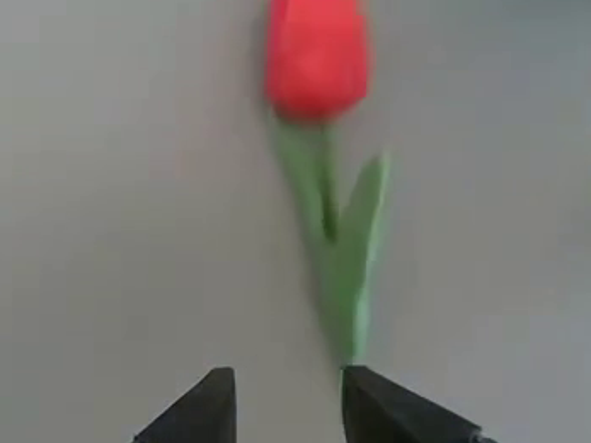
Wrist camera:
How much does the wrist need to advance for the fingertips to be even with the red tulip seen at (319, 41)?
around 4 inches
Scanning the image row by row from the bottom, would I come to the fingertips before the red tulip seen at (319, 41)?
yes
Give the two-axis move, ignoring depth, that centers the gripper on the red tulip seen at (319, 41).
right 1 inch, then up 3 inches
